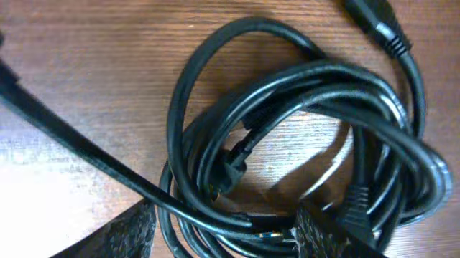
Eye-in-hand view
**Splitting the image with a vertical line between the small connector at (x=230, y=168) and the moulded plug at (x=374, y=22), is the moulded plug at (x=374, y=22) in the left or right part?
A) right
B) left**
A)

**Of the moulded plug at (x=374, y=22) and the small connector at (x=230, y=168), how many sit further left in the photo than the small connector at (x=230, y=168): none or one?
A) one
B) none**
B)

